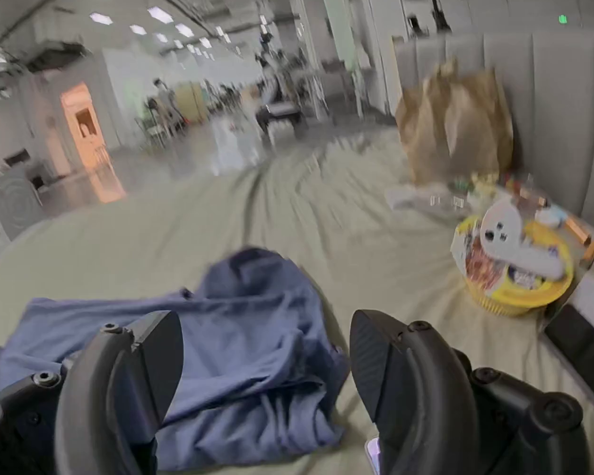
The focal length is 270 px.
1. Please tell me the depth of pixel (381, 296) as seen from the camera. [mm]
Somewhere near 367 mm.
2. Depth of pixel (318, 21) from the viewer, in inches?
That's 167.7 in.
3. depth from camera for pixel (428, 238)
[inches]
Around 17.2 in.
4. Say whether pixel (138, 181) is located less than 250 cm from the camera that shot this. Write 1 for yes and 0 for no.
0
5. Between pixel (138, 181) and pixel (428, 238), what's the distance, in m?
Looks like 3.757 m.
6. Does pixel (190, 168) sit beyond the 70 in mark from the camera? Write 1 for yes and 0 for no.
1
